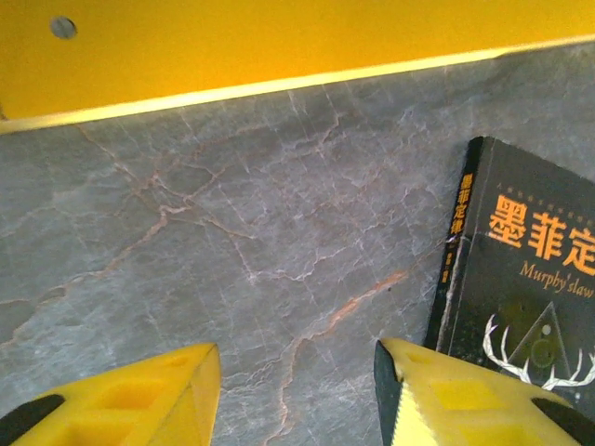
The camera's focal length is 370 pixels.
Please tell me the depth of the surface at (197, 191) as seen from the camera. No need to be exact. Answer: 18 cm
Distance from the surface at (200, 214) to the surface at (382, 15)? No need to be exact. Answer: 15 cm
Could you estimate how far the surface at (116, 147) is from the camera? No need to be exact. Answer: 17 cm
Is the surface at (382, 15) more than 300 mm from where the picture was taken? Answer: no
